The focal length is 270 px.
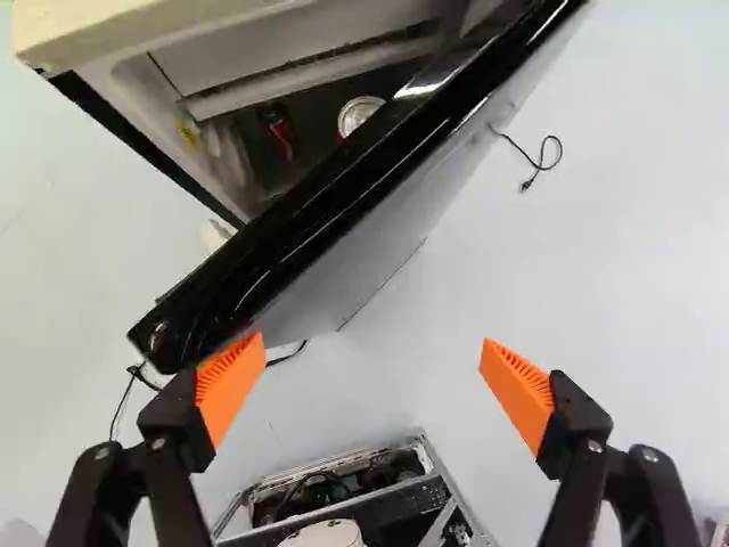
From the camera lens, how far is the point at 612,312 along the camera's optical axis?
3.306 ft

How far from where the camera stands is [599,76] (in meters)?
1.164

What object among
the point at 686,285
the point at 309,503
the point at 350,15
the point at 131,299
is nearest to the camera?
the point at 350,15

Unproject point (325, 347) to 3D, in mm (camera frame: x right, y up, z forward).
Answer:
(-167, -200, 907)

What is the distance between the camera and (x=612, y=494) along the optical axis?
0.102 meters

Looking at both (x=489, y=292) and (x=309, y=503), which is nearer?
(x=309, y=503)

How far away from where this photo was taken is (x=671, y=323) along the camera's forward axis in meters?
1.014

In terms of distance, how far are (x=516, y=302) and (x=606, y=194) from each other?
600 mm

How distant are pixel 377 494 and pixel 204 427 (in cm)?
59.8

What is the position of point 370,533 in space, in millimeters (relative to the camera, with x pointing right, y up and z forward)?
(-10, -492, 539)

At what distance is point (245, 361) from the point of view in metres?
0.155

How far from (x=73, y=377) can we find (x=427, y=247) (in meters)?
1.223

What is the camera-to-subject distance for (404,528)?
53.4 centimetres

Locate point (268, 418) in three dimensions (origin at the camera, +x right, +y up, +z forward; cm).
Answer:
(-34.0, -41.9, 86.5)

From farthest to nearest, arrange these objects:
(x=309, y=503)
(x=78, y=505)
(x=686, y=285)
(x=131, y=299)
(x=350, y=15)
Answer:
(x=686, y=285), (x=131, y=299), (x=309, y=503), (x=350, y=15), (x=78, y=505)

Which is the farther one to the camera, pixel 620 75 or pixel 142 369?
pixel 620 75

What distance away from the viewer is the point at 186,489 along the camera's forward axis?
0.088 meters

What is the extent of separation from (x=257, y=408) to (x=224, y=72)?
2.868ft

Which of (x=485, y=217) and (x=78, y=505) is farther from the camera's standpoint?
(x=485, y=217)

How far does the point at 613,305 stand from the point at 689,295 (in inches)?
13.48

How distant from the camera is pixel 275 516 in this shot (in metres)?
0.717

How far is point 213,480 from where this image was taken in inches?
32.68

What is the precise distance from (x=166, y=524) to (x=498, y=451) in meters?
1.062
